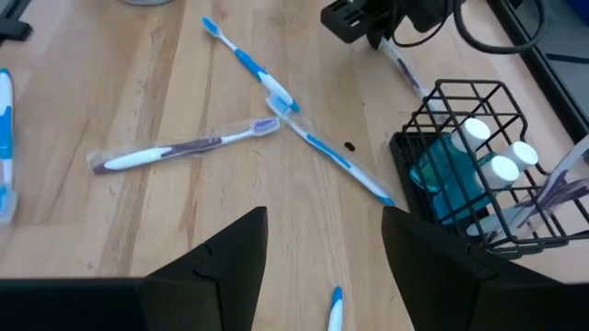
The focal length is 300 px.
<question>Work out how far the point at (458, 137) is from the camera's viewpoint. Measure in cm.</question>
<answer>25.1 centimetres.</answer>
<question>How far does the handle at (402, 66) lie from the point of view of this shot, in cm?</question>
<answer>42.0 centimetres.</answer>
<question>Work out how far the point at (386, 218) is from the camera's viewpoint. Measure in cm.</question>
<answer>10.1 centimetres.</answer>
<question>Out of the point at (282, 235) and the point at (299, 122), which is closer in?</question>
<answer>The point at (282, 235).</answer>
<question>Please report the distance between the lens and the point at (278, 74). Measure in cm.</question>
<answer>38.0 centimetres.</answer>
